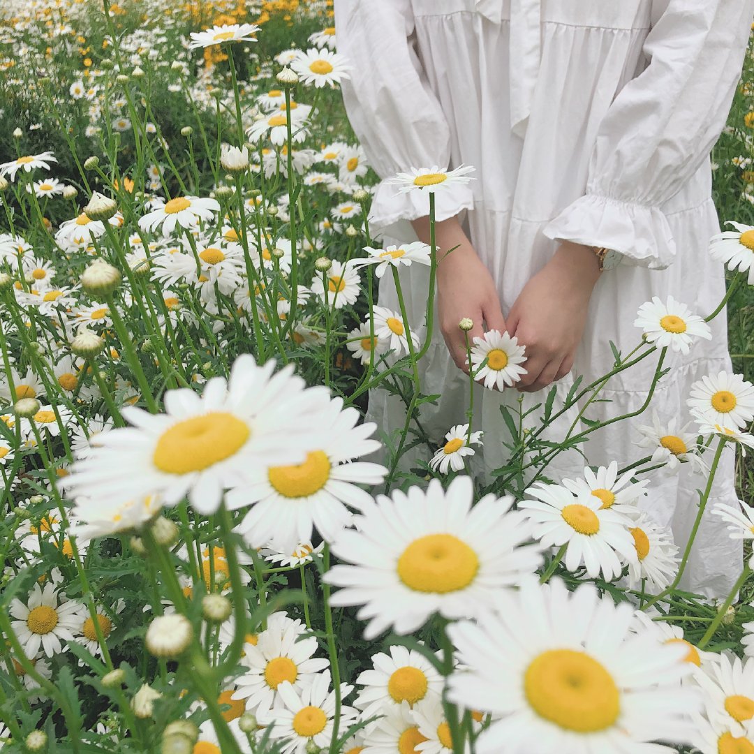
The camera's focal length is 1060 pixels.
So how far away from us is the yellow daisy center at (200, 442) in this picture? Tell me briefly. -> About 11.2 in.
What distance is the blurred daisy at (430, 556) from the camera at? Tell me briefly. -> Roughly 11.5 in from the viewpoint.
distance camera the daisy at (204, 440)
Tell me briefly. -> 11.3 in.
